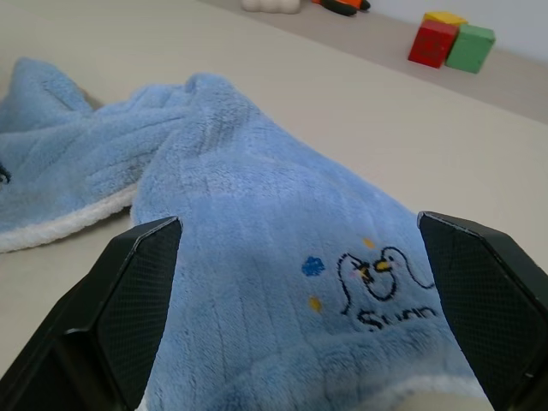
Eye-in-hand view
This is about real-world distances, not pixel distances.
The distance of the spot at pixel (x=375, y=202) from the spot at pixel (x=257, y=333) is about 9 cm.
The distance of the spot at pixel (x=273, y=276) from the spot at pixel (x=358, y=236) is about 5 cm.
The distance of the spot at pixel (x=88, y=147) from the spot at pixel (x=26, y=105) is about 7 cm.
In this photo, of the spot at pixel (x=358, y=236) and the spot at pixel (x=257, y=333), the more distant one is the spot at pixel (x=358, y=236).
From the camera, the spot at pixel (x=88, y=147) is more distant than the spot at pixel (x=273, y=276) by 4 cm.
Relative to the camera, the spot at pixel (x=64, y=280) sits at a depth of 16 cm.
